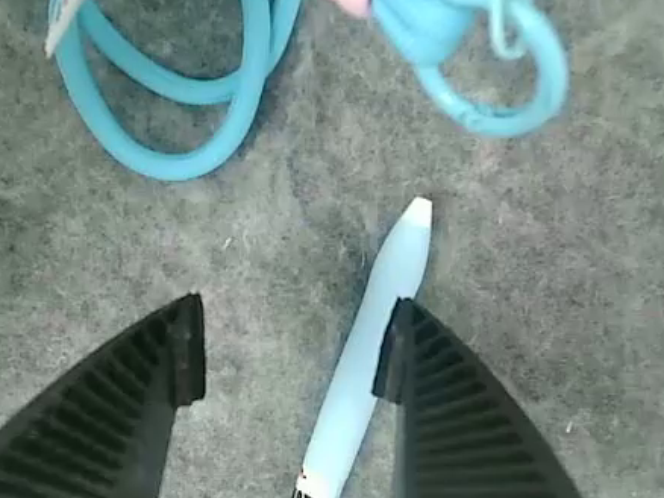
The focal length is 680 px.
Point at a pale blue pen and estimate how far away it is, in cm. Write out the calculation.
Pixel: (396, 275)
Endpoints: (330, 384), (375, 402)
Apparent span = sqrt((375 - 330)^2 + (402 - 384)^2) = 48 px
Actual span: about 1.1 cm
Distance = focal length * actual span / apparent span = 680 * 1.1 / 48 = 15.6 cm
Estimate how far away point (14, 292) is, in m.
0.160
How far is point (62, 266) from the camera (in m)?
0.159
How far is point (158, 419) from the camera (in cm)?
10.7
